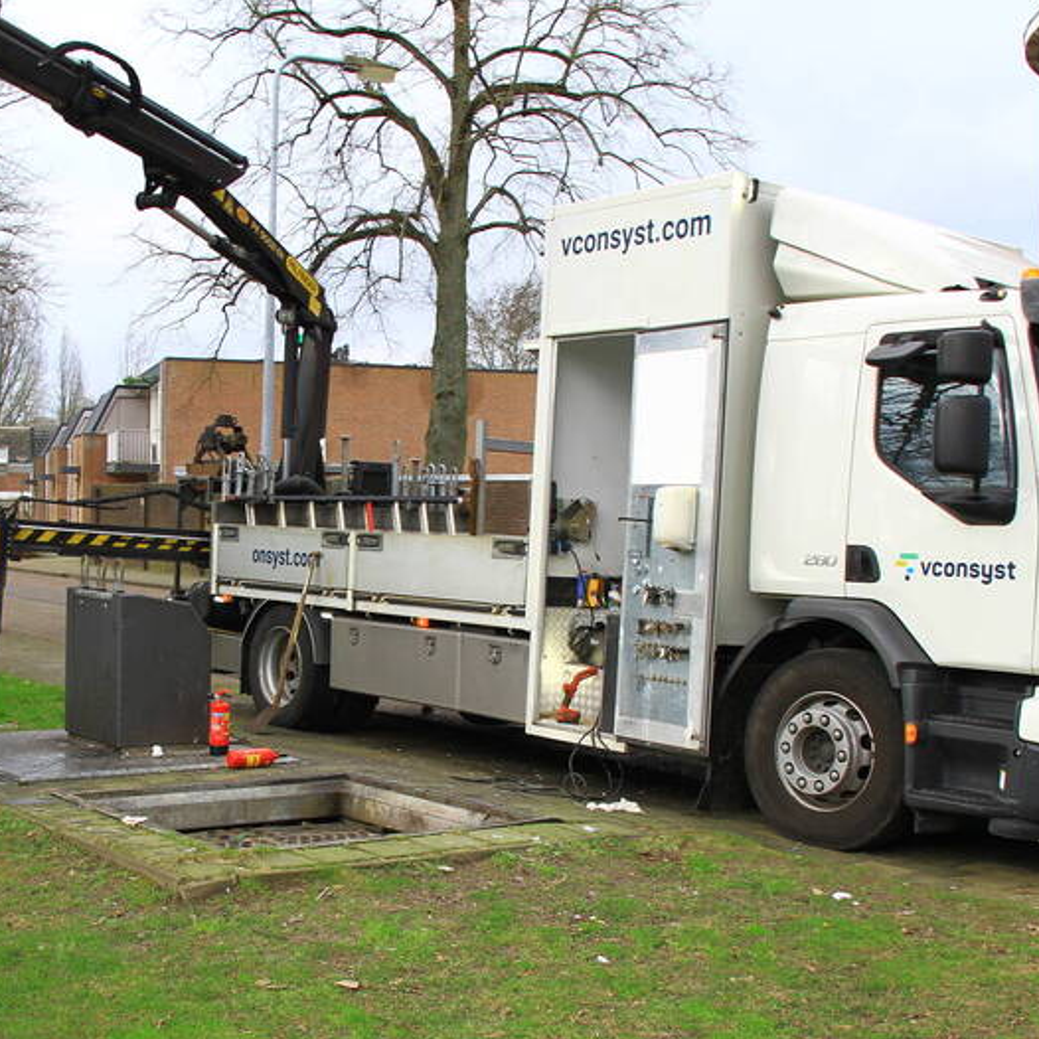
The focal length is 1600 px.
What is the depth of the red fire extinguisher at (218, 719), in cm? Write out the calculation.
Opposite edges: (219, 691), (218, 756)
True size ≈ 39.9 cm
Size in the image = √((219 - 218)² + (756 - 691)²) = 65 px
Depth = focal length × true size / size in the image = 1600 × 39.9 / 65 = 982.2 cm
